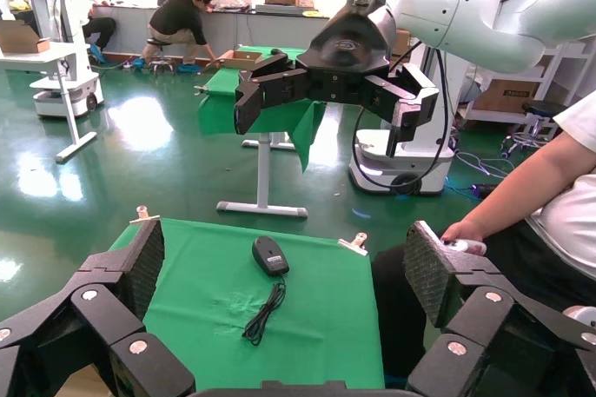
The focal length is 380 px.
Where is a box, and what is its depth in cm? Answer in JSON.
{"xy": [507, 95], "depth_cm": 297.2}
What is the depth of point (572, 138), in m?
0.64
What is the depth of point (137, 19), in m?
4.26
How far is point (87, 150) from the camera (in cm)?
261.8
